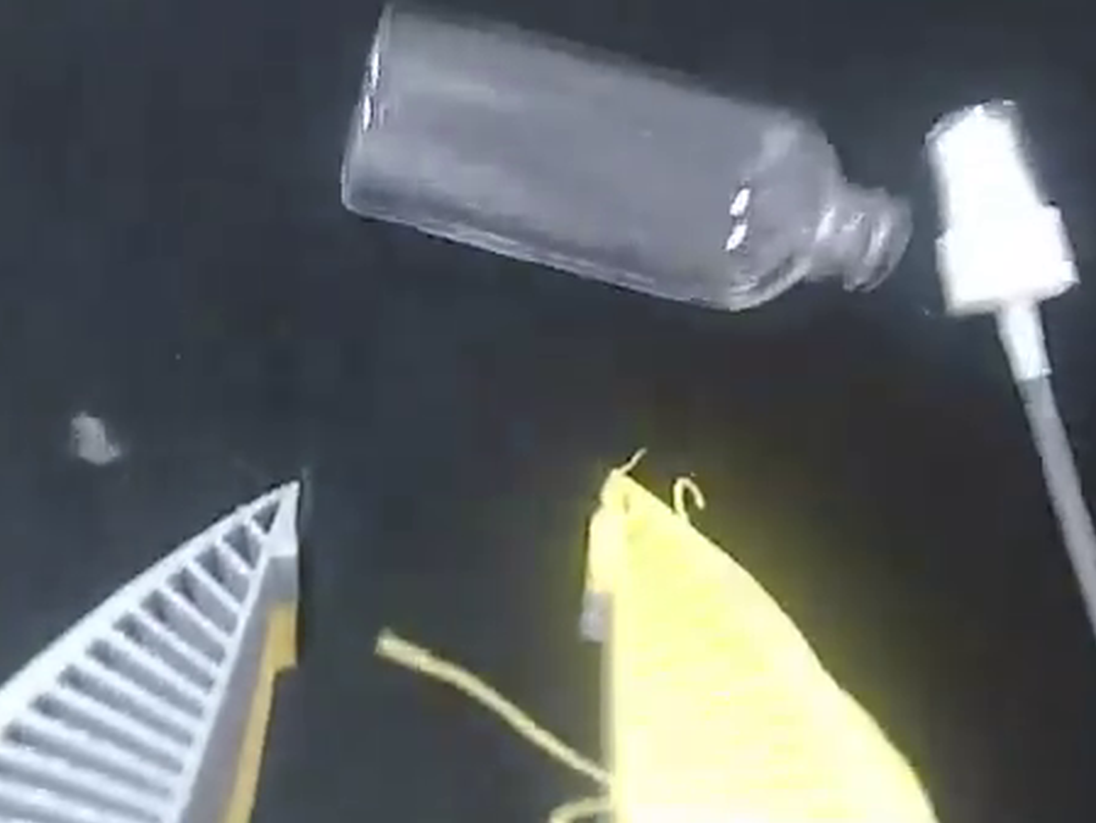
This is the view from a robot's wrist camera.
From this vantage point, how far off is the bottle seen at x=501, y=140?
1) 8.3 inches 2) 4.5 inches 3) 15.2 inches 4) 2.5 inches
1
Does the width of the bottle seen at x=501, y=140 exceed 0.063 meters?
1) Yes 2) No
2
